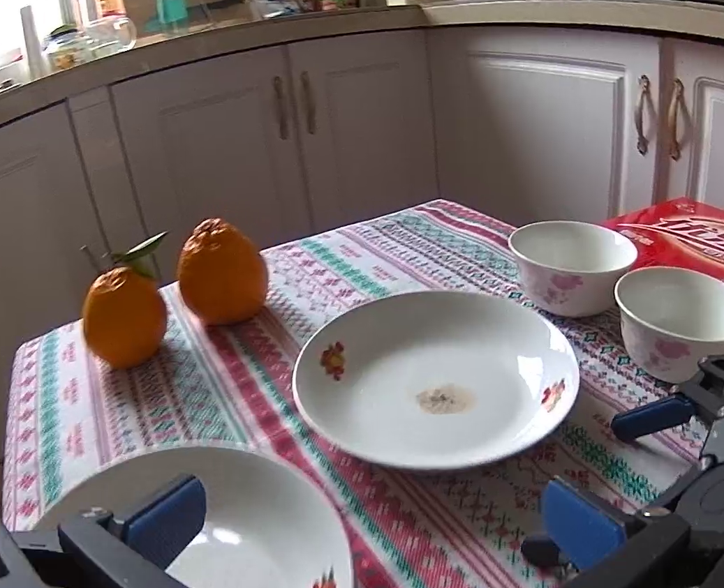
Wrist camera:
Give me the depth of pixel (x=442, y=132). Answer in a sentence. It's 129.4 cm away.
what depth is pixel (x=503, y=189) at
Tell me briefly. Around 117.8 cm.
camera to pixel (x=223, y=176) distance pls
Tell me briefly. Somewhere near 107.5 cm.
